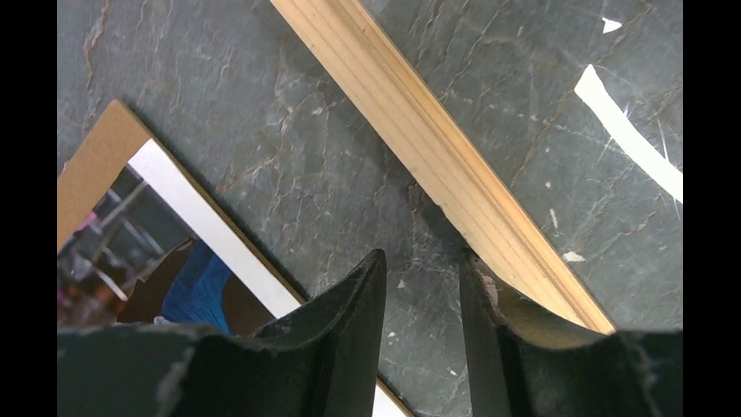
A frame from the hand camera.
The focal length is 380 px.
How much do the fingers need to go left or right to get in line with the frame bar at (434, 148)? 0.5cm to the right
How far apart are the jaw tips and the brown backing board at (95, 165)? approx. 15.3cm
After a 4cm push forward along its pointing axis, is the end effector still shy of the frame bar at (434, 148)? no
